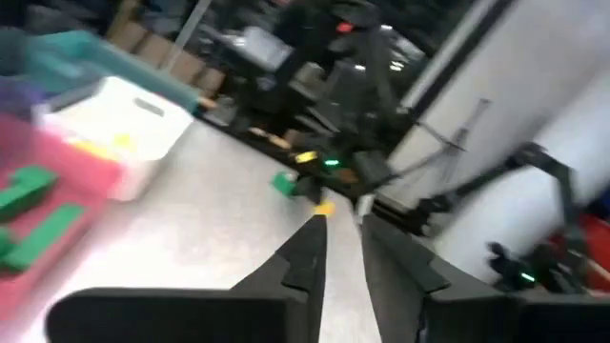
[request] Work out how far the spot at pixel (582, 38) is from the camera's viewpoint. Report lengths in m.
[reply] It's about 1.827 metres away.
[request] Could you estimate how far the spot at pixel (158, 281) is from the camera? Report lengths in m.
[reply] The spot at pixel (158, 281) sits about 0.337 metres away.
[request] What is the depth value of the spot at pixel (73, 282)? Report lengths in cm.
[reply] Depth: 28.8 centimetres.
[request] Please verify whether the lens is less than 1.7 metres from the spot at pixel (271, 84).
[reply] Yes.
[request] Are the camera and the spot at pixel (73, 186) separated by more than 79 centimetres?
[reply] No.
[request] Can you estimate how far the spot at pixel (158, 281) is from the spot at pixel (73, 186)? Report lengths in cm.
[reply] Straight line: 15.4 centimetres.
